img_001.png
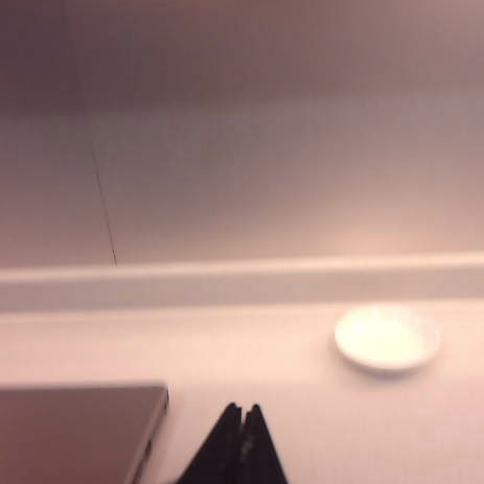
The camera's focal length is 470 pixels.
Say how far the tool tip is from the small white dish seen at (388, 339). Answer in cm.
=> 41.5cm
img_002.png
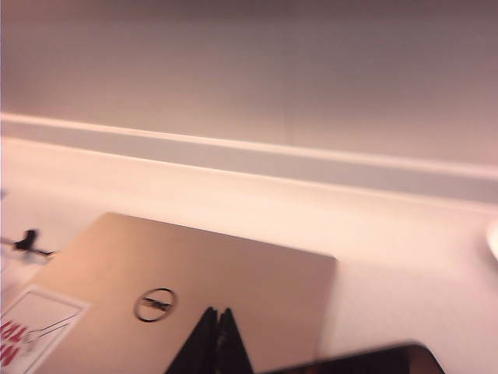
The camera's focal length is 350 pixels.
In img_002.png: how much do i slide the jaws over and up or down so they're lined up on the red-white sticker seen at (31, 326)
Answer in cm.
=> 21.2cm left, 21.7cm down
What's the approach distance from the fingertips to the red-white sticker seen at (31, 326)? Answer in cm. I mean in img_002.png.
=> 15.7cm
